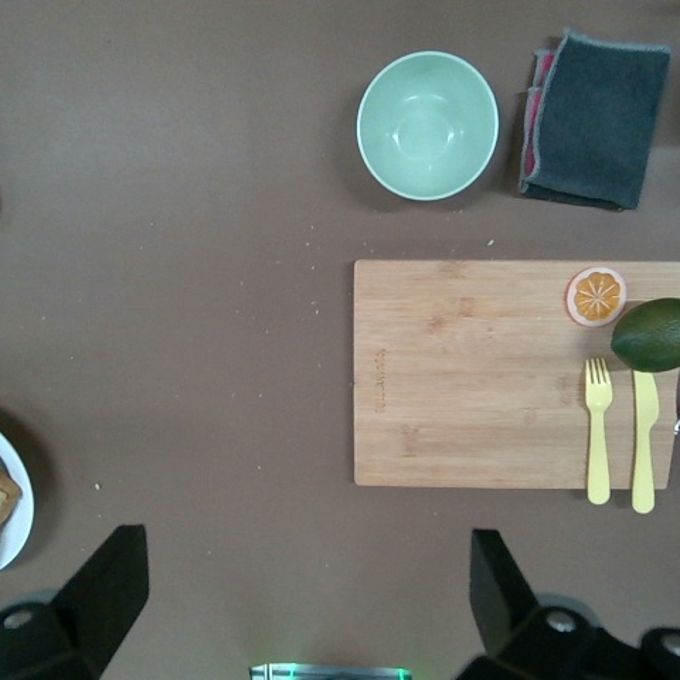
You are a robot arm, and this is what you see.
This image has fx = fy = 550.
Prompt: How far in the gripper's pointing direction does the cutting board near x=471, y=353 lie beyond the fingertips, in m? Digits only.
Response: 0.384

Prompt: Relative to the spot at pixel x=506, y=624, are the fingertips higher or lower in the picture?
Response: higher

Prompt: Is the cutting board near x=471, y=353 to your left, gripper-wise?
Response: no

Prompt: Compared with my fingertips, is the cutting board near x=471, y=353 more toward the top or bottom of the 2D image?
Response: top

